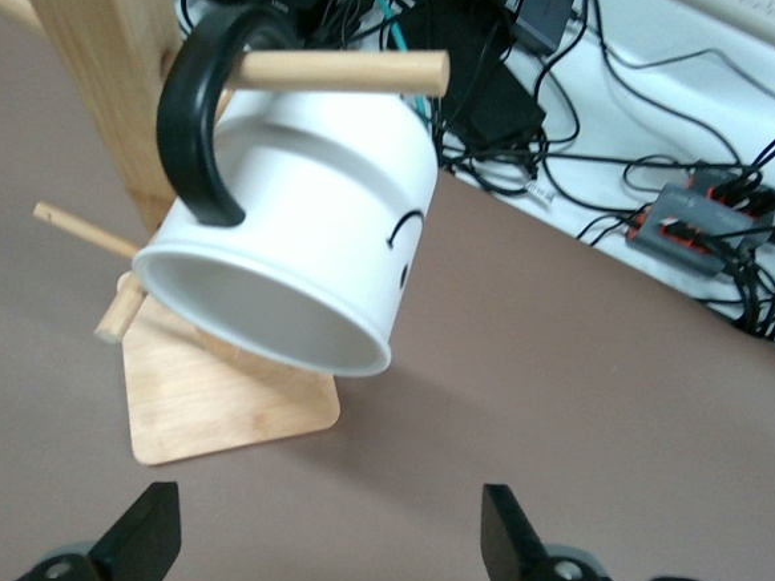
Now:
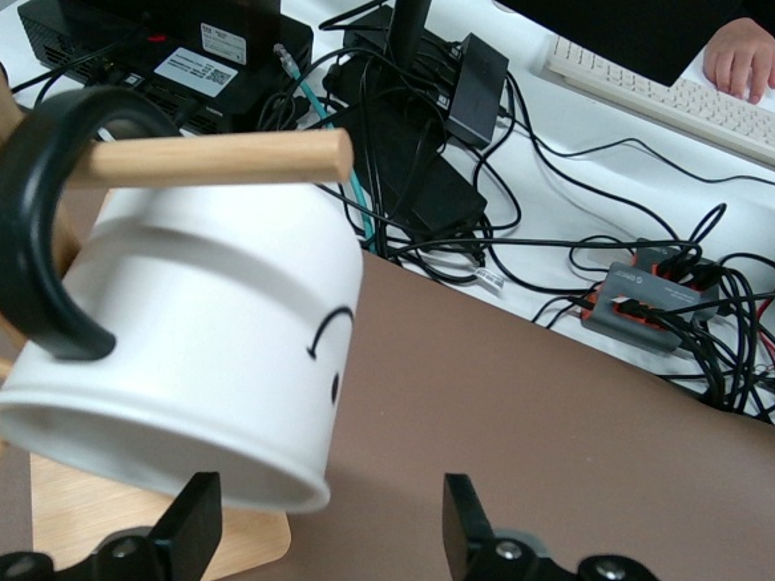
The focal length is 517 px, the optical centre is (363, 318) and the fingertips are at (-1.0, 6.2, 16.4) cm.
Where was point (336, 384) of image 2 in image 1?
[405, 273]
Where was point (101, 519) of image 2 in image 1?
[180, 381]
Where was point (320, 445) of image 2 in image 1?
[388, 319]
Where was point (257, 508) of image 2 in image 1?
[324, 372]
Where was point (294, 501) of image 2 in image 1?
[360, 364]
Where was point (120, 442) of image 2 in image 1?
[235, 297]
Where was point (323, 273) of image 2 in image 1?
[409, 172]
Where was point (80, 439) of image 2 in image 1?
[202, 293]
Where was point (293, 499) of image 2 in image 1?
[360, 361]
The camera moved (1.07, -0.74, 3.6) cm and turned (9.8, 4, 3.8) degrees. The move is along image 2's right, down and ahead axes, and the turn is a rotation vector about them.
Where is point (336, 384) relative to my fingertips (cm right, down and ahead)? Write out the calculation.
In image 1: (405, 273)
Lens distortion: small
With the camera's turn undone = (405, 273) rotated by (-9.8, -4, -3.8) degrees = (369, 360)
Shift in x = 369 − 336 = 33 px
Pixels from centre = 369 − 363 = 6 px
Depth = (focal length × move right − pixels from centre × move ahead) / shift = (517 × 1.07 − 6 × 3.6) / 33 = (553.19 − 21.6) / 33 = 531.59 / 33 = 16.1 cm
Right of the camera = (x − centre x) × depth / focal length = (336 − 363) × 16.1 / 517 = -0.8 cm
Down from the camera = (y − centre y) × depth / focal length = (384 − 318) × 16.1 / 517 = 2.1 cm
From the fingertips = (right, down, depth) − fingertips = (-0.8, 2.1, 16.1) − (-1.0, 6.2, 16.4) = (0.2, -4.1, -0.3) cm
Is that point where the fingertips would close? no
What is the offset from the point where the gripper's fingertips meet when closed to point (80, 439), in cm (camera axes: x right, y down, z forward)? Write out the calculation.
In image 1: (202, 293)
Lens distortion: small
With the camera's turn undone = (202, 293) rotated by (-9.8, -4, -3.8) degrees = (162, 395)
Shift in x = 162 − 80 = 82 px
Pixels from centre = 162 − 363 = -201 px
Depth = (focal length × move right − pixels from centre × move ahead) / shift = (517 × 1.07 − (-201) × 3.6) / 82 = (553.19 − (-723.6)) / 82 = 1276.79 / 82 = 15.6 cm
Right of the camera = (x − centre x) × depth / focal length = (80 − 363) × 15.6 / 517 = -8.5 cm
Down from the camera = (y − centre y) × depth / focal length = (439 − 318) × 15.6 / 517 = 3.7 cm
From the fingertips = (right, down, depth) − fingertips = (-8.5, 3.7, 15.6) − (-1.0, 6.2, 16.4) = (-7.5, -2.5, -0.8) cm
Is that point where the fingertips would close? no
